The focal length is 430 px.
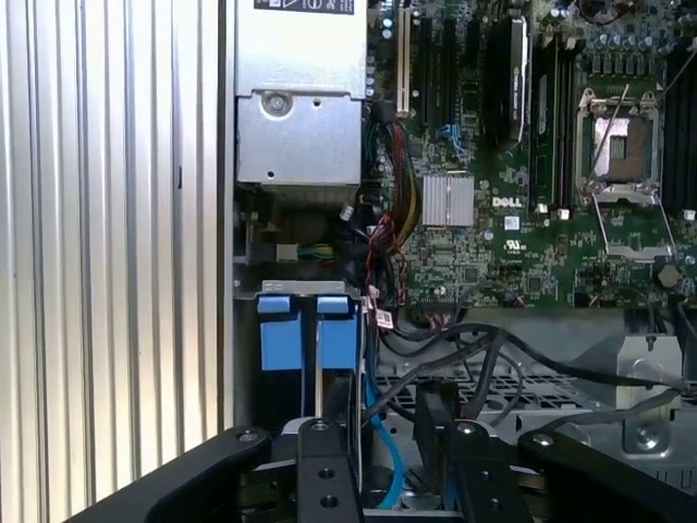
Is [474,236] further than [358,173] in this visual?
Yes

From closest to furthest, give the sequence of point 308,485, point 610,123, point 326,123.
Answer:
point 308,485
point 326,123
point 610,123

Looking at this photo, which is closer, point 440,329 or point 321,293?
point 321,293

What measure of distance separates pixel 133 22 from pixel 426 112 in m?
0.26

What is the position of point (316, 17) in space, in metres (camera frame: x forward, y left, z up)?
(0.216, 0.016, 0.126)

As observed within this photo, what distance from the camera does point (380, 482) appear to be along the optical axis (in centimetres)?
26.2

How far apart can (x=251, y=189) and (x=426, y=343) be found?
0.22 meters

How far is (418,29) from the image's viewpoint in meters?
0.36

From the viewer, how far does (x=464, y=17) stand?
1.205ft

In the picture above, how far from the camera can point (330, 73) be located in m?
0.22

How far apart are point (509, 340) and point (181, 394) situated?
0.30m

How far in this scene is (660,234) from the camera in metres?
0.39

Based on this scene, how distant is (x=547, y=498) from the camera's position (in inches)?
4.11

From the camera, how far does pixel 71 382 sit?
367mm

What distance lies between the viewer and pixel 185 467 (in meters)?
0.09

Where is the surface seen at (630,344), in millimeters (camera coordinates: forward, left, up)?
(306, -202, -55)

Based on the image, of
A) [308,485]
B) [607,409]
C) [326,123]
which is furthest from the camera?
[607,409]

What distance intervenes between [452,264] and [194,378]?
0.812 ft

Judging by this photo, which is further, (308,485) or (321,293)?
(321,293)

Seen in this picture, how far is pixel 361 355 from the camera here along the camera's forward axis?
0.24 m

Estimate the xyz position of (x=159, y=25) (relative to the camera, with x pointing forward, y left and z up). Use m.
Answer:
(0.368, 0.163, 0.209)

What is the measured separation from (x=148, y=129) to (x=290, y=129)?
215 mm

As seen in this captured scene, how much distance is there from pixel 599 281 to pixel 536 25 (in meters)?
0.23
